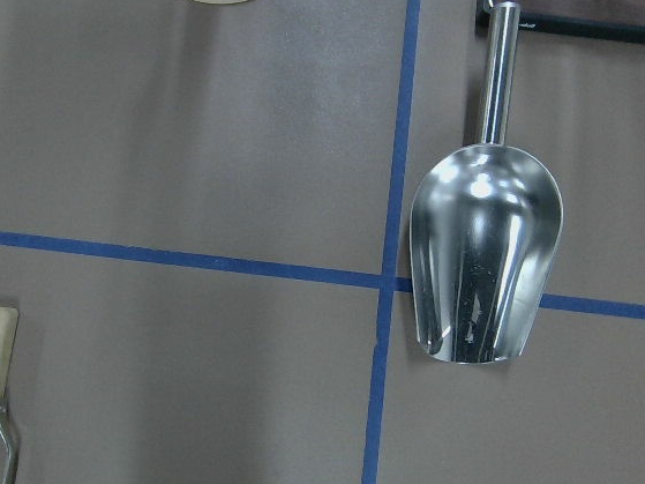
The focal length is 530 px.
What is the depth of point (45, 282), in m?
0.388
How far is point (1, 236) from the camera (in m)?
0.393
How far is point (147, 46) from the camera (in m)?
0.410
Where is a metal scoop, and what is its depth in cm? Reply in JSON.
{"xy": [487, 207], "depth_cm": 34.3}
